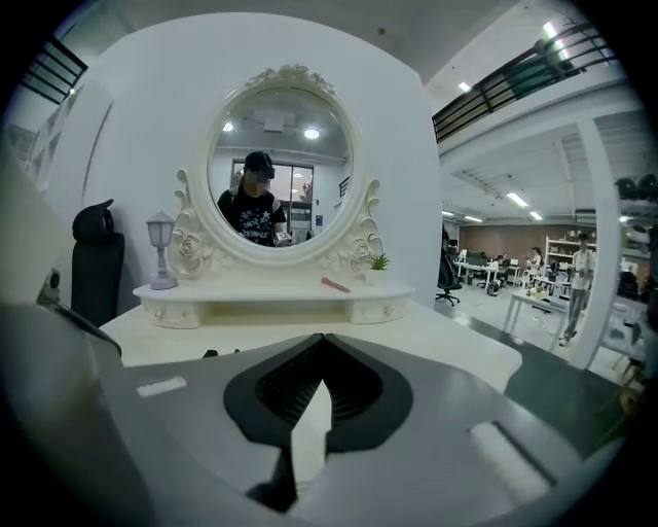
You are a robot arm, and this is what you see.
Input: How far would I have to move to get from the pink stick near column 336, row 284 to point column 351, row 131 in a straight line? A rough figure will do.
Output: ~491 millimetres
Input: How far off is the pink stick near column 336, row 284 from whoever took this picture? A rough figure will do.
Output: ~388 millimetres
Input: Is the gap between the camera and point column 391, row 211 smaller than 600 millimetres? True or false?
Output: true
Input: How far from the camera would you say point column 403, row 349 is? A rough figure will do.
Output: ~275 millimetres
Input: Is it more than 200 millimetres from the camera to point column 461, row 342? True or false?
Output: true
Input: Relative to point column 358, row 320, how far back does point column 411, row 210 sit? A rough figure will do.
Output: ~136 millimetres
Input: Find the depth of point column 351, row 131. A rough figure will do.
Output: ~423 millimetres
Input: From this vantage point, how far off is point column 289, row 317? A rough figure will do.
Output: ~401 millimetres
